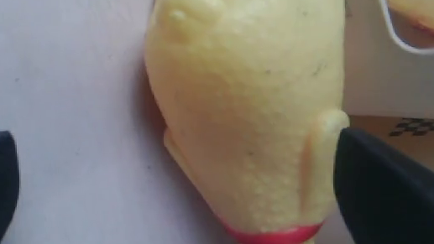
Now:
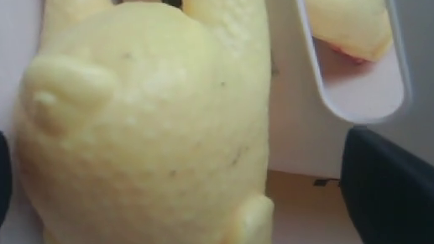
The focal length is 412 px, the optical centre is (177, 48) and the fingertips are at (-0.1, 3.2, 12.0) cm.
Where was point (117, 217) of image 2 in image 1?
[227, 106]
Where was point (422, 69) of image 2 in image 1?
out of view
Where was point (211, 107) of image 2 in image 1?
[296, 27]
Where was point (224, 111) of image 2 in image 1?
[306, 32]
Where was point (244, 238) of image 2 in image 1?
[325, 135]
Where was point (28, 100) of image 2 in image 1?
[164, 18]
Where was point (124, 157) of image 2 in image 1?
[232, 57]
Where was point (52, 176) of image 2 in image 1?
[179, 74]
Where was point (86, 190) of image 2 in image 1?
[204, 84]
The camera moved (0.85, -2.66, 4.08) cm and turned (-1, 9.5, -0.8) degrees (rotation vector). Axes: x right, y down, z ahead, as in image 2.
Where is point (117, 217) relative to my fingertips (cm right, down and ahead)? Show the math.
In image 1: (227, 106)
Lens distortion: small
With the camera's turn undone = (227, 106) rotated by (1, -9.5, 0.8) degrees = (158, 99)
Parallax in y = 99 - 217 = -118 px
Pixels from centre = 99 - 48 = 51 px
Depth = (focal length * move down - pixels from centre * move ahead) / parallax = (412 * (-2.66) - 51 * 4.08) / (-118) = (-1095.92 - 208.08) / (-118) = -1304 / (-118) = 11.1 cm
Right of the camera = (x - centre x) * depth / focal length = (117 - 177) * 11.1 / 412 = -1.6 cm
Down from the camera = (y - centre y) * depth / focal length = (217 - 48) * 11.1 / 412 = 4.6 cm
Offset = (right, down, depth) - fingertips = (-1.6, 4.6, 11.1) - (-0.1, 3.2, 12.0) = (-1.5, 1.4, -0.9) cm
Between the fingers? yes
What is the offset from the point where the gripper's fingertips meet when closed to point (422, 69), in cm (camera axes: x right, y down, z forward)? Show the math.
In image 1: out of view, so can't triangulate
Depth ~ 12.7 cm
Right of the camera = (x - centre x) * depth / focal length = (422 - 177) * 12.7 / 412 = 7.6 cm
Down from the camera = (y - centre y) * depth / focal length = (69 - 48) * 12.7 / 412 = 0.6 cm
Offset = (right, down, depth) - fingertips = (7.6, 0.6, 12.7) - (-0.1, 3.2, 12.0) = (7.7, -2.6, 0.7) cm
Between the fingers? no
